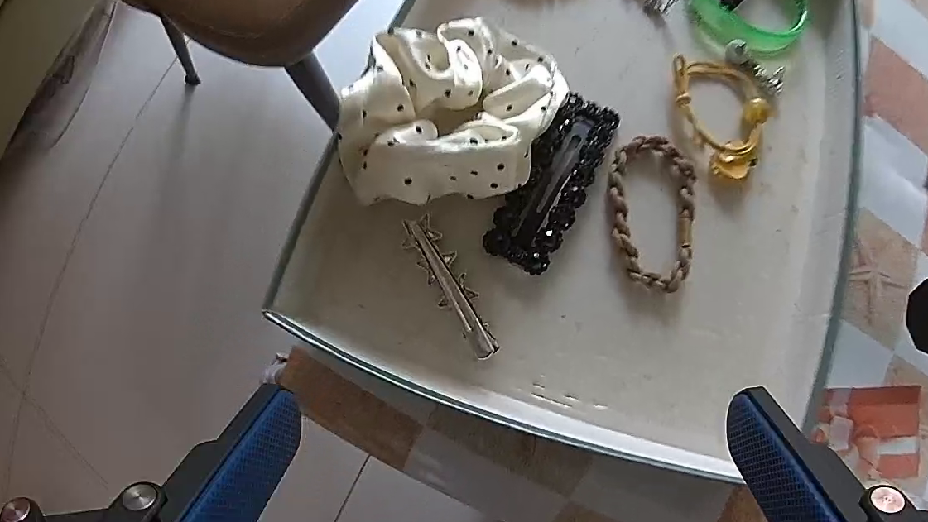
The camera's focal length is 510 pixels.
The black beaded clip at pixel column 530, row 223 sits twenty centimetres from the camera.
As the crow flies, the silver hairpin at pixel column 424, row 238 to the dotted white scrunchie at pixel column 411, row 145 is five centimetres.
